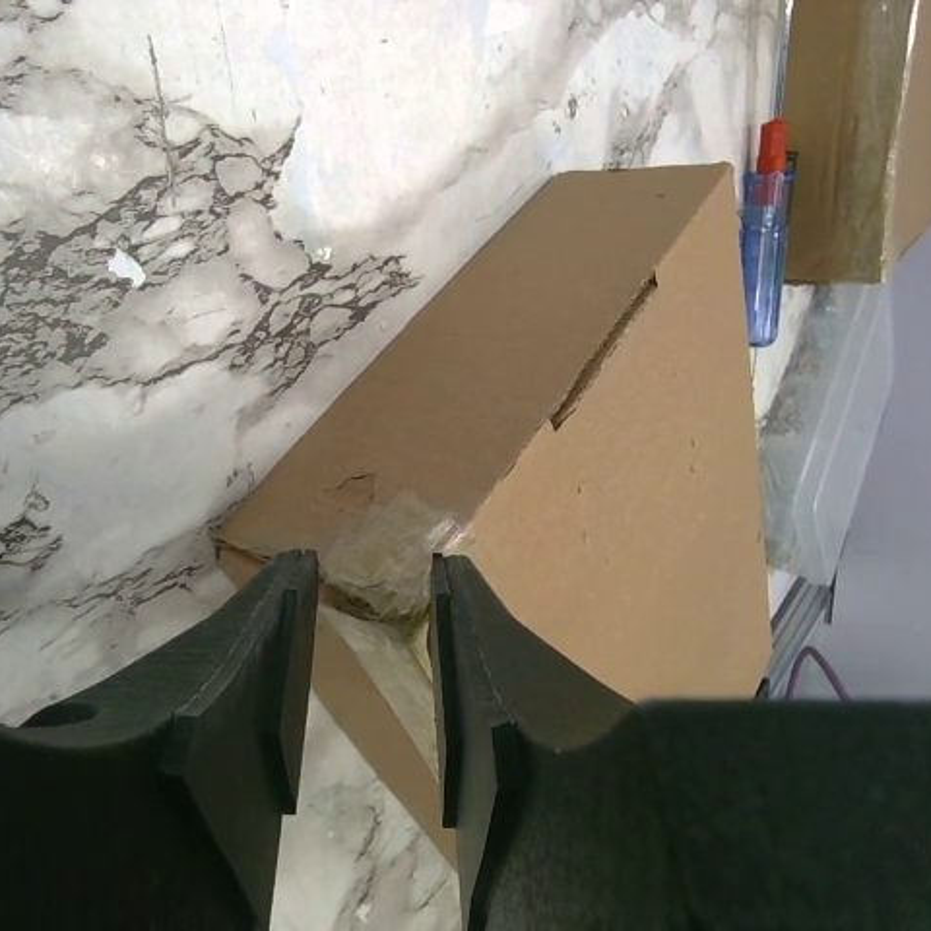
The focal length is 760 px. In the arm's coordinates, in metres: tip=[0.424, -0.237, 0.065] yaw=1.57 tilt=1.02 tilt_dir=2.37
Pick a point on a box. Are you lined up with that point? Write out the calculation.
Box: at (869, 66)
Going straight down, the gripper lands at: (361, 568)
Offset right in the picture ≈ 0.380 m
Offset up in the picture ≈ 0.173 m
Picture right, in the arm's axes = (cos(yaw), sin(yaw)) = (cos(1.57), sin(1.57)) = (0.001, 1.000)
Picture up, in the arm's axes = (-sin(yaw), cos(yaw)) = (-1.000, 0.001)
Move = offset right · picture right + offset up · picture up = 0.380 · (0.001, 1.000) + 0.173 · (-1.000, 0.001) = (-0.173, 0.380) m
Goal = tip + move = (0.424, -0.237) + (-0.173, 0.380) = (0.251, 0.143) m
Length of the move = √((-0.173)² + 0.380²) = 0.418 m
Lined up (within 0.02 m)? 0.418 ≥ 0.02, so no
